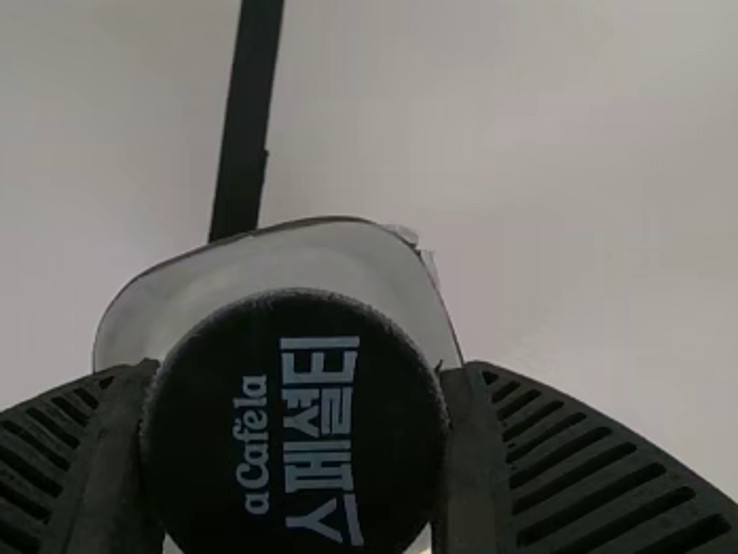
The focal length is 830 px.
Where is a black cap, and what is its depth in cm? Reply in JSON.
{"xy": [297, 419], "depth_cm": 9.8}
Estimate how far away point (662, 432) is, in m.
0.352
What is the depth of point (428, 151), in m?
0.354
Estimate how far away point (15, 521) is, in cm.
8.5
